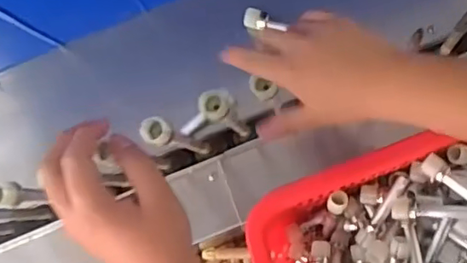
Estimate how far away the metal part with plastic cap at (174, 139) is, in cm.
57.0
